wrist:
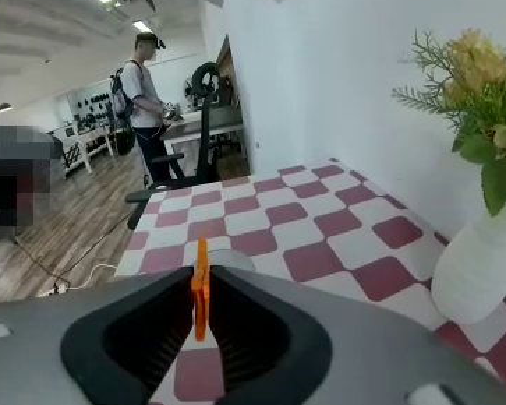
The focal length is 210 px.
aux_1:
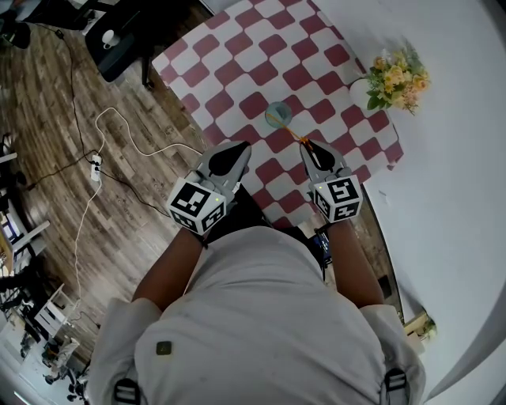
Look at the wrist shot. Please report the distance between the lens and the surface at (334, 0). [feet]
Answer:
1.3
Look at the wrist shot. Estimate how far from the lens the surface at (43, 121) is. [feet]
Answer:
10.2
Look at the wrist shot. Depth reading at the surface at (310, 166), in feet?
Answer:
2.2
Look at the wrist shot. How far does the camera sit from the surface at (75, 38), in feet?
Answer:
8.6
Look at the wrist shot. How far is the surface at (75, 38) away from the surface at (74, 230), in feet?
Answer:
14.1
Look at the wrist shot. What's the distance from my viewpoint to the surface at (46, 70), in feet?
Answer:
8.8
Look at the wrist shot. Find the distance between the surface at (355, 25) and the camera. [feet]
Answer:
1.2
